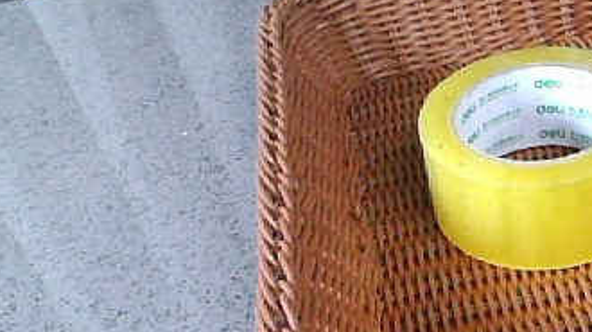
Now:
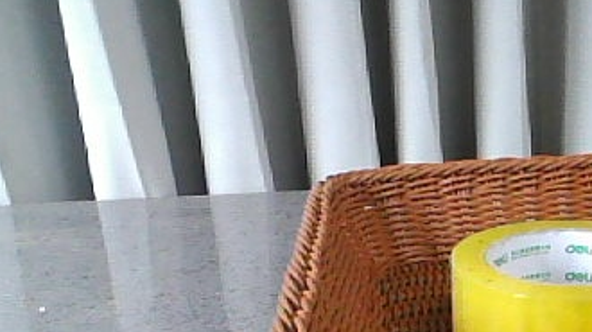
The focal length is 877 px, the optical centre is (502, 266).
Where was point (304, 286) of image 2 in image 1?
[278, 199]
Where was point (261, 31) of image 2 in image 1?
out of view
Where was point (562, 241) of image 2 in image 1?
[530, 77]
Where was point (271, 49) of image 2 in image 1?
out of view
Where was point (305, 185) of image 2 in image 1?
out of view
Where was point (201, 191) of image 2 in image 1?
out of view
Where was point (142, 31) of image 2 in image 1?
out of view
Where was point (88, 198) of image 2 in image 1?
out of view
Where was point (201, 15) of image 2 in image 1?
out of view
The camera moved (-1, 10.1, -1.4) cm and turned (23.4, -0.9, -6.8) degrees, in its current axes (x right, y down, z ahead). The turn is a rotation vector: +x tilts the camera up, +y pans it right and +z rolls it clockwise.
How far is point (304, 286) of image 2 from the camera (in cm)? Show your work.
Same point in image 1: (278, 199)
Lens distortion: small
Corrected for the turn = (278, 199) rotated by (-23.4, 0.9, 6.8) degrees = (270, 540)
Disparity in y = 540 - 286 = 254 px
Pixels from centre = 540 - 266 = 274 px
Depth = (focal length * move down - pixels from centre * move ahead) / disparity = (877 * 10.1 - 274 * (-1.4)) / 254 = (8857.7 - (-383.6)) / 254 = 9241.3 / 254 = 36.4 cm
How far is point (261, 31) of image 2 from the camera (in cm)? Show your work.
Same point in image 1: out of view, so can't triangulate
Depth by eye ~ 73.5 cm
